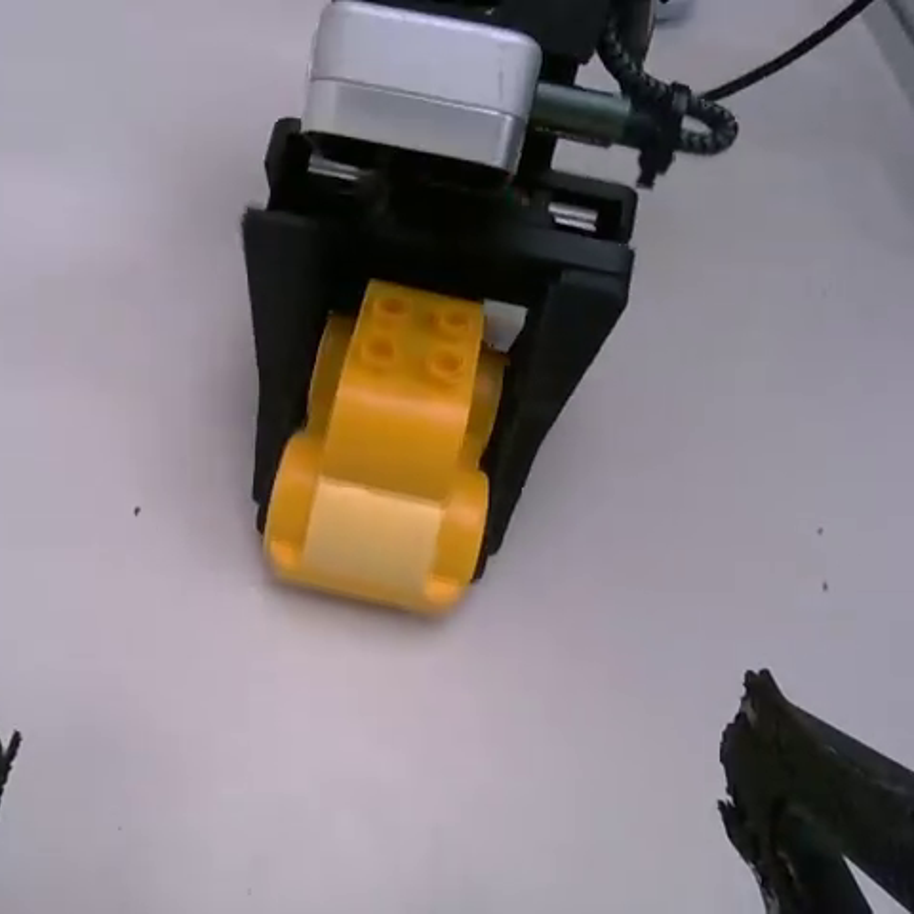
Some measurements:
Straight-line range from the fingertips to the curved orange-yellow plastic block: 9.6 cm.
